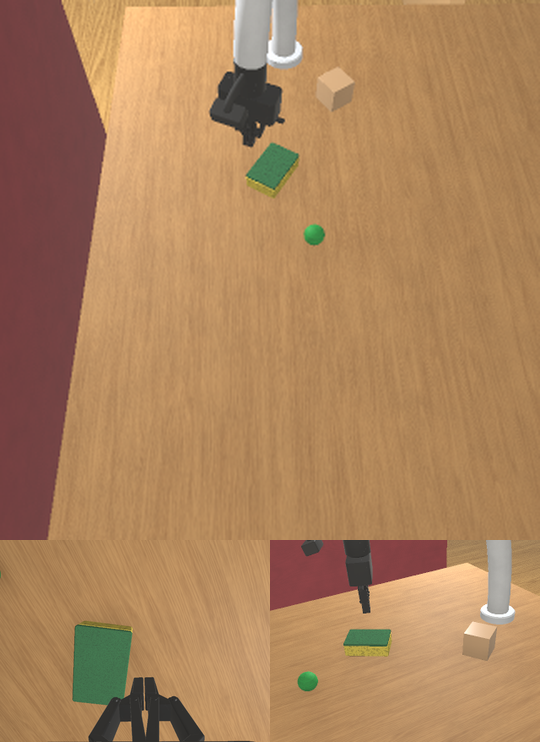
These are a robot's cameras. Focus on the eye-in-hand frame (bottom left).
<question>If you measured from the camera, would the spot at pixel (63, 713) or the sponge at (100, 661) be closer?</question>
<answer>The sponge at (100, 661) is nearer the lens.</answer>
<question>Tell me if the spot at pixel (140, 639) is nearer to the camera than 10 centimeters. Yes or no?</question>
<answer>No.</answer>
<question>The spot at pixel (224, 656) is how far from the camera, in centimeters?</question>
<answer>Around 24.3 centimeters.</answer>
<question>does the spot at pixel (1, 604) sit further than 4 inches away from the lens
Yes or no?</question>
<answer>Yes.</answer>
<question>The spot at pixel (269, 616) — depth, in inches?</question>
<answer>Approximately 9.0 inches.</answer>
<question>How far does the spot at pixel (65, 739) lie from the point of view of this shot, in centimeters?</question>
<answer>That's 28.2 centimeters.</answer>
